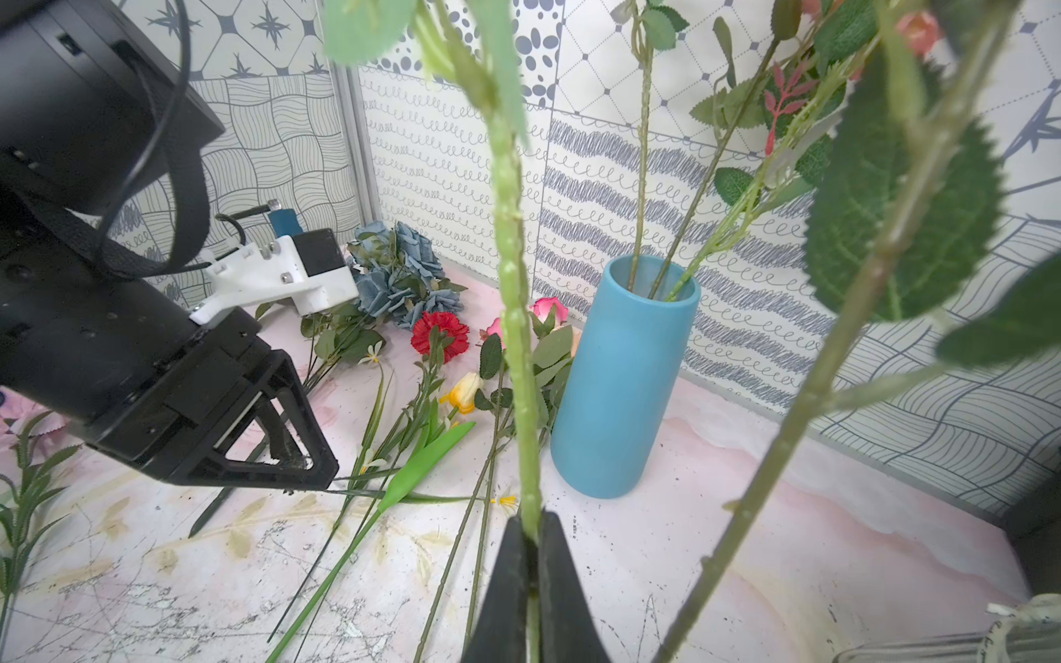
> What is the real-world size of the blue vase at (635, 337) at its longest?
8.5 inches.
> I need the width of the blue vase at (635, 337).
3.1 inches.
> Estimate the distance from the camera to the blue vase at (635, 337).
10.3 inches.
